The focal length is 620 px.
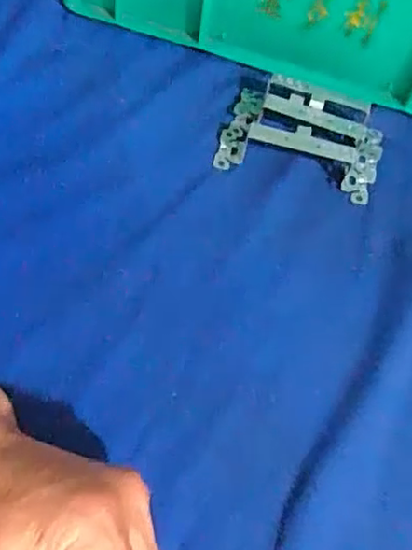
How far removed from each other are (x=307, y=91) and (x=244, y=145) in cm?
5.5

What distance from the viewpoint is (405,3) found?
1.266 ft

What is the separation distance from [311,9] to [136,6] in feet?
0.45

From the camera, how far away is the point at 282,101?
410mm

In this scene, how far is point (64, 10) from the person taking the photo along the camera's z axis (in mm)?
463

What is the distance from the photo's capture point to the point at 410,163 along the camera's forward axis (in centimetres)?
43.8

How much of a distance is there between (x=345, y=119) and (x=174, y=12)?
158 mm

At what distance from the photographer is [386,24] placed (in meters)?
0.41

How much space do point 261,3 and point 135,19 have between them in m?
0.10

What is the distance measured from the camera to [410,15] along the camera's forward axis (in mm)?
394

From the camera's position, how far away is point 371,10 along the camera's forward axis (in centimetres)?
40.4

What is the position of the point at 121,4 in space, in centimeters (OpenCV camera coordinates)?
(-6.5, -21.0, 45.7)

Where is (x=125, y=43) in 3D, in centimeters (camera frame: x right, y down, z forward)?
(-6.2, -17.7, 45.5)

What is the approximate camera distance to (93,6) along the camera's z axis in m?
0.46

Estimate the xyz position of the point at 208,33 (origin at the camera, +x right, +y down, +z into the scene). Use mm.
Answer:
(2, -184, 453)

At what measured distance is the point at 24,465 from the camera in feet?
0.86
